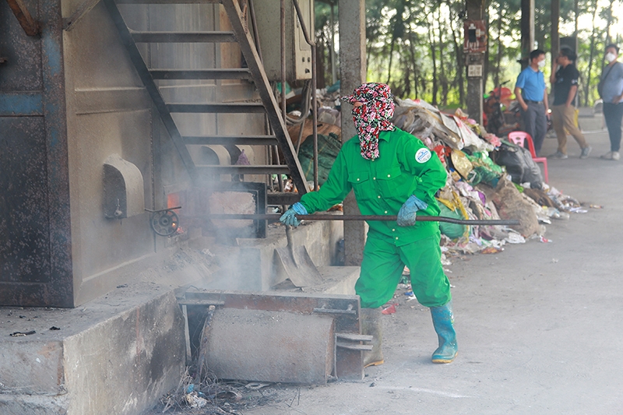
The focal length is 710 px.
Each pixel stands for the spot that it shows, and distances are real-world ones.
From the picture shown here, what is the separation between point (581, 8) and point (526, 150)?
16488 mm

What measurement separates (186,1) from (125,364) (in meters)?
2.07

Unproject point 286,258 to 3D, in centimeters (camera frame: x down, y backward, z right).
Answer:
(41, -567, -20)

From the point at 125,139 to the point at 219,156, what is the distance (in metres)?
1.11

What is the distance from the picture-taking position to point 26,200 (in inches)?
154

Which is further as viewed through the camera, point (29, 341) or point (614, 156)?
point (614, 156)

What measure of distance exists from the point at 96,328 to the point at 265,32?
3.90m

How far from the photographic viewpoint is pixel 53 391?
10.9 ft

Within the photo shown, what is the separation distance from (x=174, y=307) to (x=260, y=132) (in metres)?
3.17

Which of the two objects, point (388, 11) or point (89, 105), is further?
point (388, 11)

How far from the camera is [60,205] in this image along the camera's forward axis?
386cm

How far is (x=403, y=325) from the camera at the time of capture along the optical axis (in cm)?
558

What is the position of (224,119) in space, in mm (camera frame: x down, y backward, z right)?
(-779, -6254, -769)

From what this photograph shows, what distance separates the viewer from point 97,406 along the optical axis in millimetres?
3576

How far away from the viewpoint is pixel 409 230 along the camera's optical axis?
4.46m

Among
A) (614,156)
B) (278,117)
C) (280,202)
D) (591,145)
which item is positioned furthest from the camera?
(591,145)

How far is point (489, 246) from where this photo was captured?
8.14m

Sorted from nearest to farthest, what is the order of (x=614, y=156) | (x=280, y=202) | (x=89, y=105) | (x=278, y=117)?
1. (x=89, y=105)
2. (x=278, y=117)
3. (x=280, y=202)
4. (x=614, y=156)

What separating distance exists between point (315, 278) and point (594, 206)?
6.10 m

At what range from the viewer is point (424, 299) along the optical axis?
459 centimetres

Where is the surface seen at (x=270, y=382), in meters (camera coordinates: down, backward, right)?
(1.07, -4.30, -0.25)

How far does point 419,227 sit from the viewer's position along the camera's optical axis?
446cm
